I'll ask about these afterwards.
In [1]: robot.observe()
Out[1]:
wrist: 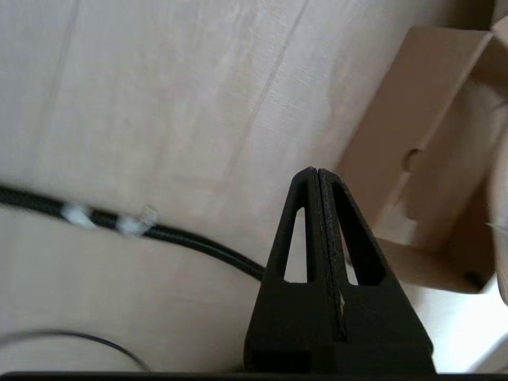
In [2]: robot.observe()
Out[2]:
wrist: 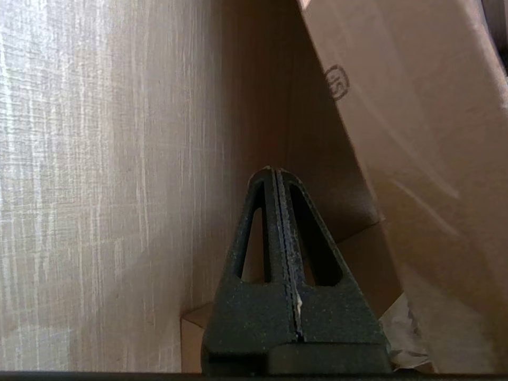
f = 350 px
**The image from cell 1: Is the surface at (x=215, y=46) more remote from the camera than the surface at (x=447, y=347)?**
nope

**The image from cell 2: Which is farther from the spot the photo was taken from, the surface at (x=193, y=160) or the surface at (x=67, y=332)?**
The surface at (x=193, y=160) is the more distant one.

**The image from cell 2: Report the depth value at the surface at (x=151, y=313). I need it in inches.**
7 inches.

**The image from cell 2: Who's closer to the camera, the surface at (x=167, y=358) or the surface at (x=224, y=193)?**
Going with the surface at (x=167, y=358).

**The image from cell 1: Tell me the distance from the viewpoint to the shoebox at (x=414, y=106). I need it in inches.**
15 inches, roughly.

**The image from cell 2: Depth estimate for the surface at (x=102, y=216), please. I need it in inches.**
The camera is 6 inches from the surface at (x=102, y=216).

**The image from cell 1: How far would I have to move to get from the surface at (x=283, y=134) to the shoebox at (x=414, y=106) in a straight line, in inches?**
Just about 6 inches.

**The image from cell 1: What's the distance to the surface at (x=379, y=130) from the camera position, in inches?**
17 inches, roughly.

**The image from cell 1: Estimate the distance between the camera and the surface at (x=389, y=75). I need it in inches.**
Around 17 inches.

